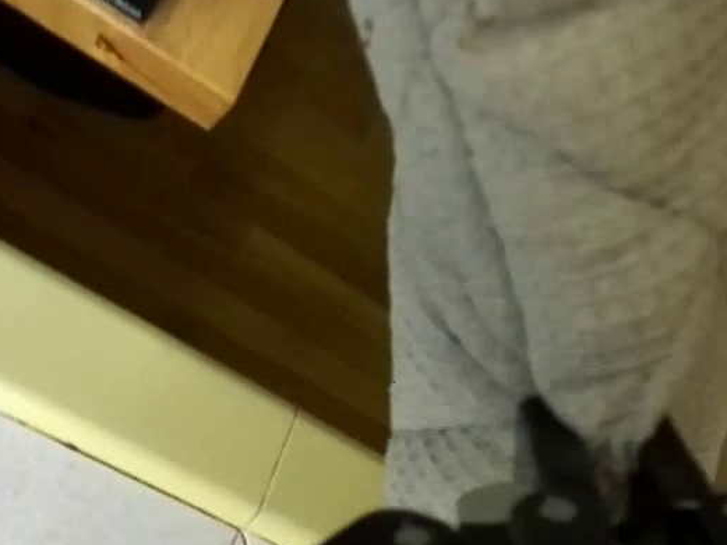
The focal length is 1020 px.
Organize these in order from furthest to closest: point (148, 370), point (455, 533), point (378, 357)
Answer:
point (378, 357) > point (148, 370) > point (455, 533)

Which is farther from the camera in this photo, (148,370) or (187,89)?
(187,89)

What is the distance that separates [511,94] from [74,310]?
28.5 centimetres

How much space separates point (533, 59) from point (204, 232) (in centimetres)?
122.0

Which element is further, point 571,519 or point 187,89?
point 187,89

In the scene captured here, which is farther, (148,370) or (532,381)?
(148,370)

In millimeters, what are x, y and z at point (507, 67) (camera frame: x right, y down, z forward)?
(17, -24, 121)

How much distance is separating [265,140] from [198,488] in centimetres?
105.5

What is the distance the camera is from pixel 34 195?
123.2cm

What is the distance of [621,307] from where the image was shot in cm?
13.6

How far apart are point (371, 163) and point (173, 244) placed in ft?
1.11

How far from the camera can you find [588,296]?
135 mm

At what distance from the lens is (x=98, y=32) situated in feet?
1.41

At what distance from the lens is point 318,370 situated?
4.413 ft

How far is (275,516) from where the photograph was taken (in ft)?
1.29

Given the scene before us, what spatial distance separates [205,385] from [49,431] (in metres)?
0.06

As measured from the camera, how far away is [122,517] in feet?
1.21

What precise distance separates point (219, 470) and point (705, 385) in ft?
0.88

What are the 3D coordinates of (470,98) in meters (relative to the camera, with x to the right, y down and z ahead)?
(0.013, -0.021, 0.124)

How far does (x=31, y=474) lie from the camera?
1.177ft

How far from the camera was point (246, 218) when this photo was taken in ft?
4.45

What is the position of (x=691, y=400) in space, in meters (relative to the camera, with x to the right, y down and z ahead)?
(0.049, 0.019, 0.149)

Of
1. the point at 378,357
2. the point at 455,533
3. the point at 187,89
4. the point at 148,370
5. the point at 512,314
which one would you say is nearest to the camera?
the point at 455,533
